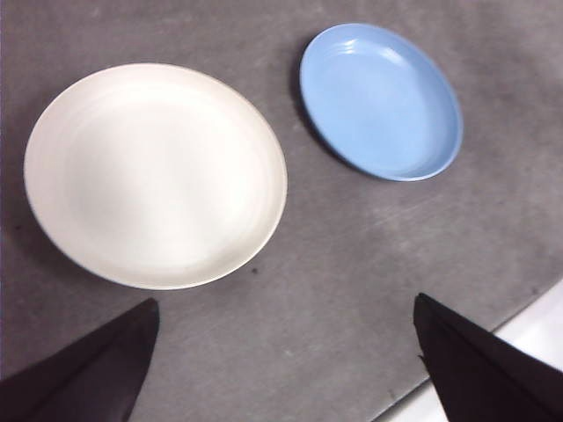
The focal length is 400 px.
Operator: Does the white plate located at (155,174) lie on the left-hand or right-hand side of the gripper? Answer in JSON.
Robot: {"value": "left"}
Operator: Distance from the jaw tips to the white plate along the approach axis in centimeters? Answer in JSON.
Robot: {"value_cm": 23.1}
